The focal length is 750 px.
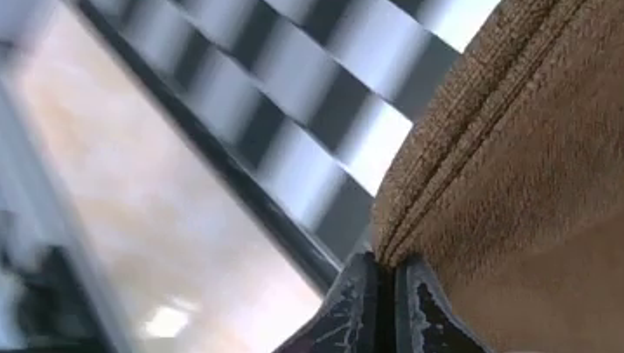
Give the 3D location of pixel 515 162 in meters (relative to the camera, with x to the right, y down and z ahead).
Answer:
(0.041, -0.003, 0.149)

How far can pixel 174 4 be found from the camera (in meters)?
0.41

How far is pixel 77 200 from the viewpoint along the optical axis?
492 millimetres

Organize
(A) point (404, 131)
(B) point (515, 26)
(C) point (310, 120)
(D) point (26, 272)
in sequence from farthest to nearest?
(D) point (26, 272) > (C) point (310, 120) > (A) point (404, 131) > (B) point (515, 26)

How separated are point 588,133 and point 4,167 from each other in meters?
0.48

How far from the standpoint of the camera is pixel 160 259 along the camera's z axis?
434mm

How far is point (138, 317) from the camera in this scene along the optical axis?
443 millimetres

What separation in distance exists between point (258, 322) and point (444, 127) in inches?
10.29

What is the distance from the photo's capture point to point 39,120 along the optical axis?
0.53 metres

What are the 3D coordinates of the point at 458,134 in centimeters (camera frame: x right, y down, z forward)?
(2.7, -0.8, 13.7)

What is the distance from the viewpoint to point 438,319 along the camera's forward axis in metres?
0.10

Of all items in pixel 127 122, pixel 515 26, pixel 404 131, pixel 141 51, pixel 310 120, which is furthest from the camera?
pixel 127 122

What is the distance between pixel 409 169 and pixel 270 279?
0.807 ft

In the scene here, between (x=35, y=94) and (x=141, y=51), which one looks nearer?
(x=141, y=51)

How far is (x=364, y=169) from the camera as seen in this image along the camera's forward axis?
31.6 cm

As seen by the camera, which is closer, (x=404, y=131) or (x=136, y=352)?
(x=404, y=131)

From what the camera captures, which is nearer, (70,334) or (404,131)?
(404,131)

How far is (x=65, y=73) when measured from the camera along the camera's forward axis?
1.683 feet

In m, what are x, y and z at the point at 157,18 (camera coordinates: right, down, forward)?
(-0.081, -0.085, 0.418)

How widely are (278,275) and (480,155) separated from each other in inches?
9.50

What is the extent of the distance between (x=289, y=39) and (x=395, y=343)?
26.5 centimetres

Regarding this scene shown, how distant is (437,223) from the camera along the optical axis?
143mm

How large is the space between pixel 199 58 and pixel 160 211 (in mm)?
96
